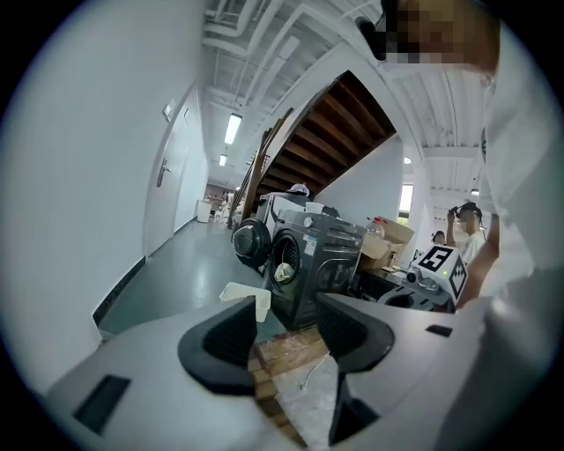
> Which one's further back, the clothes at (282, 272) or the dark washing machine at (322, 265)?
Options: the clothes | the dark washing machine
the clothes
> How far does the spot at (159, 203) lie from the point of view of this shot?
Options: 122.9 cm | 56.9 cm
122.9 cm
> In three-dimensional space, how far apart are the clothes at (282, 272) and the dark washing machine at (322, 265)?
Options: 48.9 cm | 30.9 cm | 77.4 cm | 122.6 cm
30.9 cm
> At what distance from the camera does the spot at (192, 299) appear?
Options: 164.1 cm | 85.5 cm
85.5 cm
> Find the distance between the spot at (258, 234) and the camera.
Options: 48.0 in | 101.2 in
48.0 in
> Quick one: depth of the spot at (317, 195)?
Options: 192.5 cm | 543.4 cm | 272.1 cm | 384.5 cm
272.1 cm
